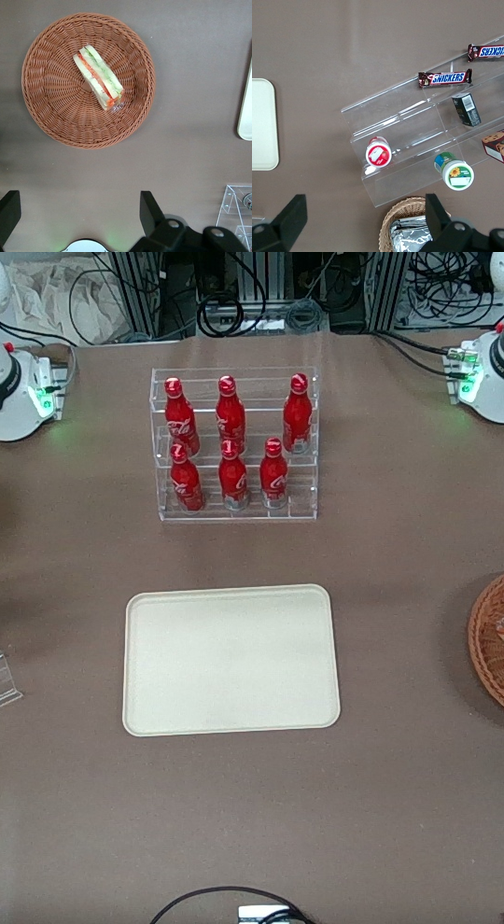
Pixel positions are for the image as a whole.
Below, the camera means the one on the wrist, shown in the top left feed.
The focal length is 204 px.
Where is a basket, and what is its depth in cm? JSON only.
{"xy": [47, 99], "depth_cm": 50.3}
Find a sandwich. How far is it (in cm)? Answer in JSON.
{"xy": [99, 77], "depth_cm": 39.4}
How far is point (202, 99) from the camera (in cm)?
50.0
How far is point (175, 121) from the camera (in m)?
0.52
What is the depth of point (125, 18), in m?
0.45
